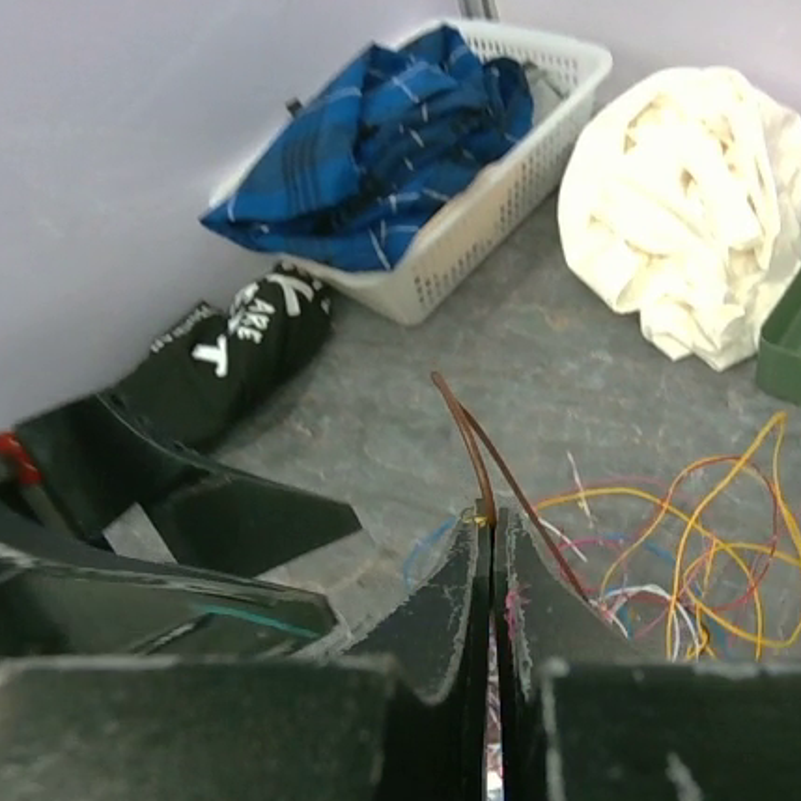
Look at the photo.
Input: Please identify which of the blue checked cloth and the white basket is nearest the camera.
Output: The blue checked cloth.
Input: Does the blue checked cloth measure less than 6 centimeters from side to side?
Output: No.
